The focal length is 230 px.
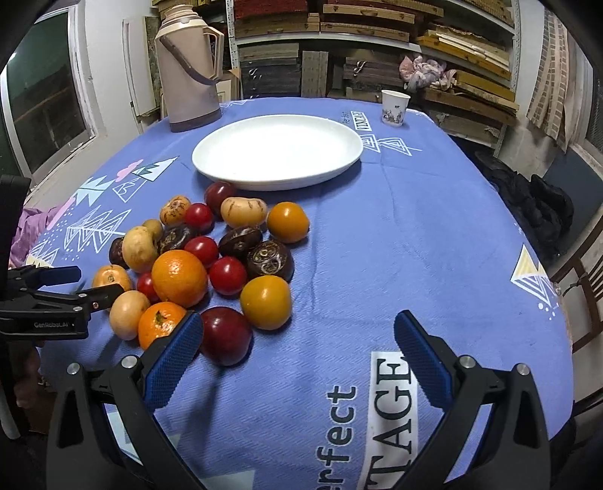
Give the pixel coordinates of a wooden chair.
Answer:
(585, 285)

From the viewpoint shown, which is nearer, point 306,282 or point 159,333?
point 159,333

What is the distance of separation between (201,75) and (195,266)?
0.53 metres

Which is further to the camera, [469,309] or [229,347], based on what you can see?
[469,309]

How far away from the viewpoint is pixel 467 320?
0.15m

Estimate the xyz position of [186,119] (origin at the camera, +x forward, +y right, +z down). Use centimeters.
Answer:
(49.8, -29.8, -34.4)

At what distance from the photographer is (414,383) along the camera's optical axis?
0.418 feet

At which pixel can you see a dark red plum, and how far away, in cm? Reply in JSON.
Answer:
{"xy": [225, 341], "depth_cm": 12.9}

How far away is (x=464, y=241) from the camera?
0.711 ft

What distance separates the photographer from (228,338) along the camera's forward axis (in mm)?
131

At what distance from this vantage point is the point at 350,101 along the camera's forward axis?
24.71 inches

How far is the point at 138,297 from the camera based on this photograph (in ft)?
0.49

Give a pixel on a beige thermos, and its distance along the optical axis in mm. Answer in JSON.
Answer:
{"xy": [190, 68], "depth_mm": 386}

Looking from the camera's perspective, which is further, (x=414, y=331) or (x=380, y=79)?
(x=380, y=79)

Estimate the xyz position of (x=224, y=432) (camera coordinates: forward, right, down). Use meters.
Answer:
(0.108, -0.047, 0.118)

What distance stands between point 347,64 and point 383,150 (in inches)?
46.56

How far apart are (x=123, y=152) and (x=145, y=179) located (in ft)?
0.88

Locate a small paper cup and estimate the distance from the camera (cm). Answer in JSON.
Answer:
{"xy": [394, 107], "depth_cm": 44.3}

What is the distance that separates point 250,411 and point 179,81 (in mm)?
659

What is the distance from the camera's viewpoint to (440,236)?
0.22 m

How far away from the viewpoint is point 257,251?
190 millimetres
